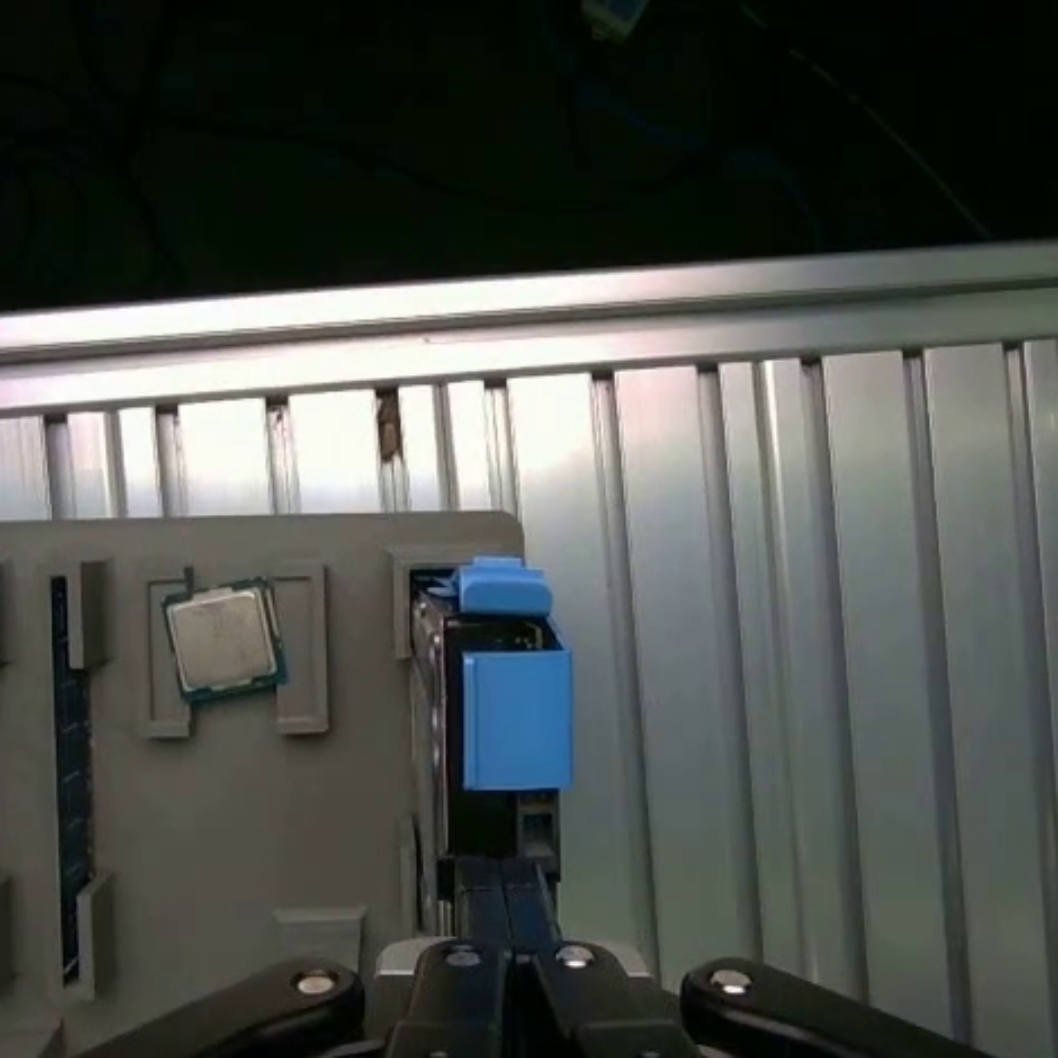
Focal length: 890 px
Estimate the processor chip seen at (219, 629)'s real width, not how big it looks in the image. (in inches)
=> About 1.4 in across.
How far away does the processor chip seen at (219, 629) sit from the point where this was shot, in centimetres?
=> Close to 30.3 cm.
